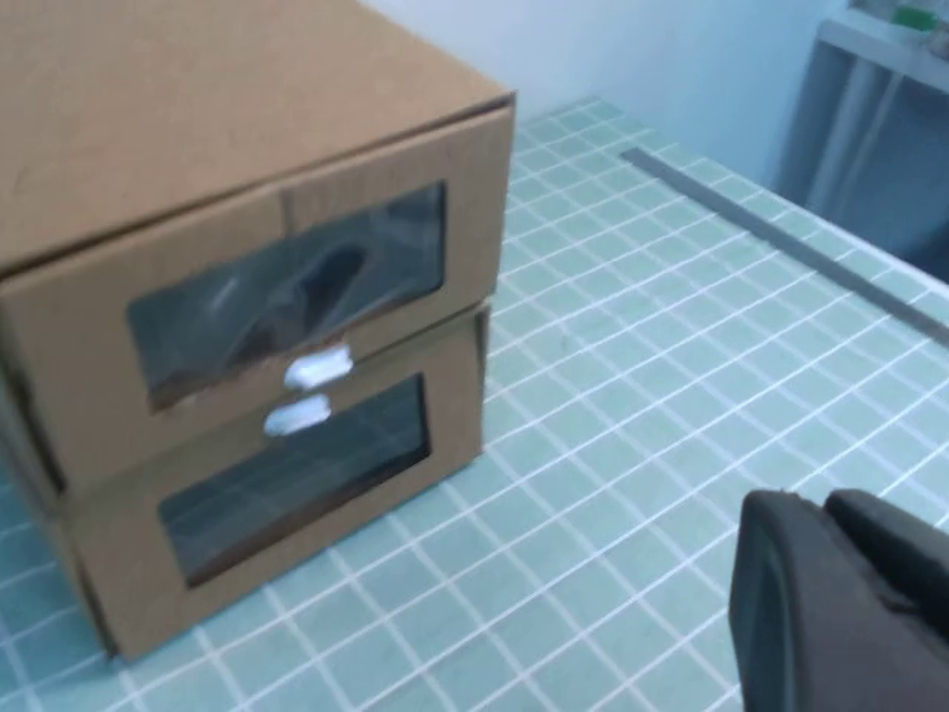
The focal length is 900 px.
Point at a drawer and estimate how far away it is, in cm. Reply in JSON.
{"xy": [153, 337], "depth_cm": 40.1}
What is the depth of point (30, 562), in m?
0.568
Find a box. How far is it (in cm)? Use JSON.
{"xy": [180, 537], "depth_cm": 50.0}
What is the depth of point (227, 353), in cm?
43.6
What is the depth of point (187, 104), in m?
0.448
